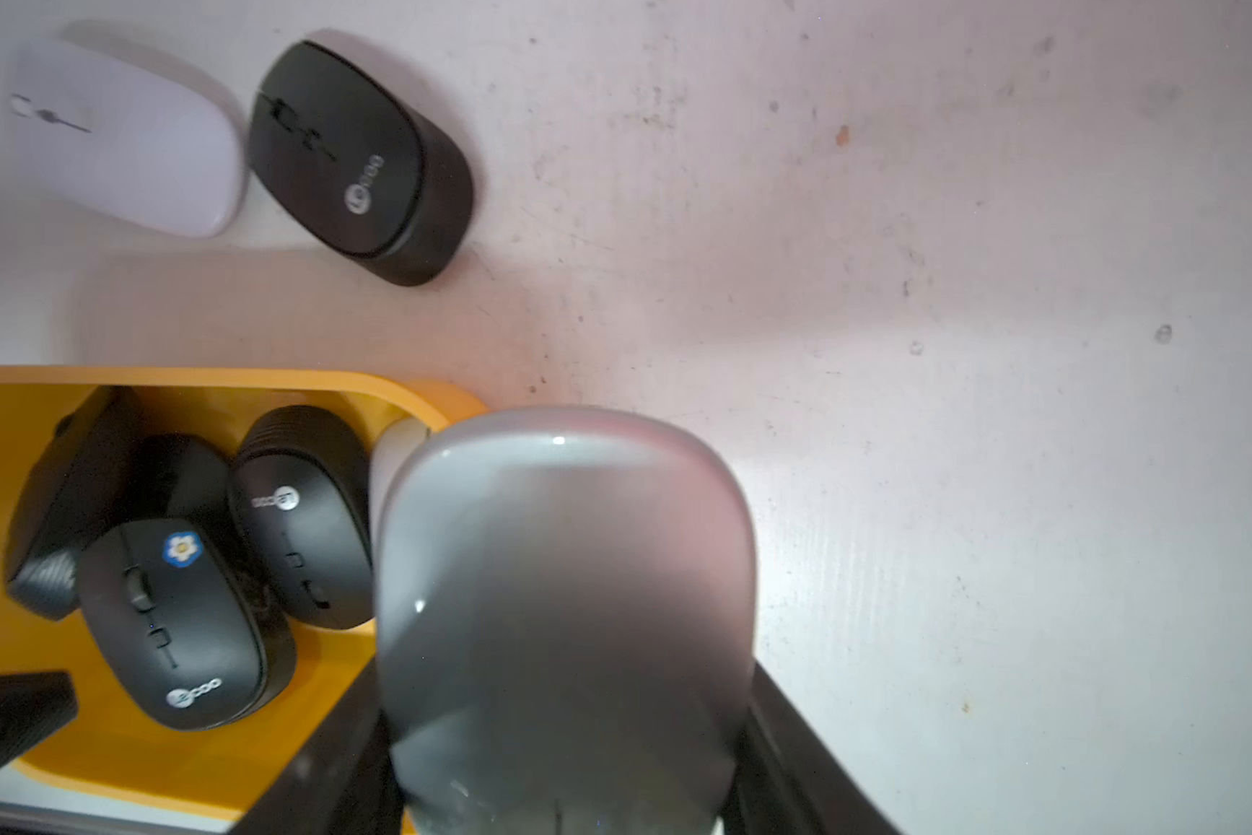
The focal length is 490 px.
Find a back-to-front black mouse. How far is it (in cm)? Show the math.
Location: (187, 623)
Edge pixels: (124, 524), (244, 716)
Span in the image = √((244 - 124)² + (716 - 524)²) = 226 px
True span ≈ 9.0 cm
Depth = focal length · true span / span in the image = 490 · 9.0 / 226 = 19.5 cm
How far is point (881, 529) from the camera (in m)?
0.198
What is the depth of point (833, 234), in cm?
18.4
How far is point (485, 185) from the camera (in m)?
0.200
